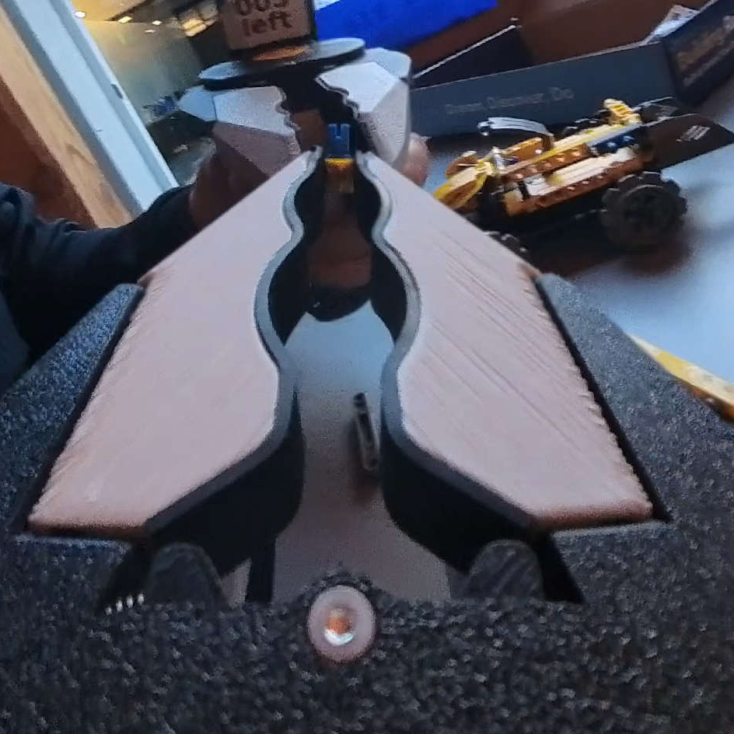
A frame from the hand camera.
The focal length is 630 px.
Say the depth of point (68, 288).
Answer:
Roughly 41.3 cm.
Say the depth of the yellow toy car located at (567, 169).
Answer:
Roughly 34.3 cm.
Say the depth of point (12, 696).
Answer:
Roughly 5.3 cm.
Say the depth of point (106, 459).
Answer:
Roughly 7.2 cm.
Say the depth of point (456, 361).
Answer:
Roughly 8.5 cm.
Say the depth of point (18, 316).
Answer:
Roughly 42.0 cm.
